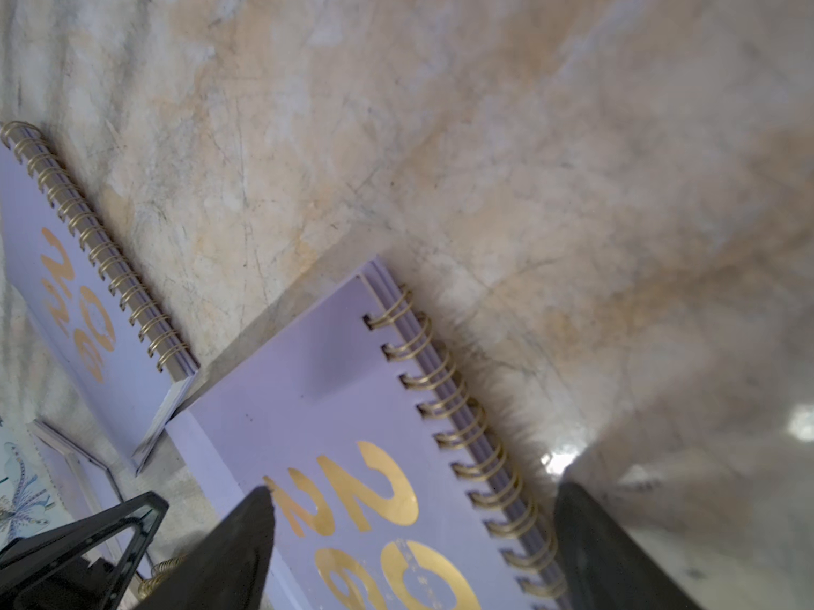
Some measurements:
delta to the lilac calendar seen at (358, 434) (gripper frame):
0.7 in to the left, 0.3 in up, 0.7 in forward
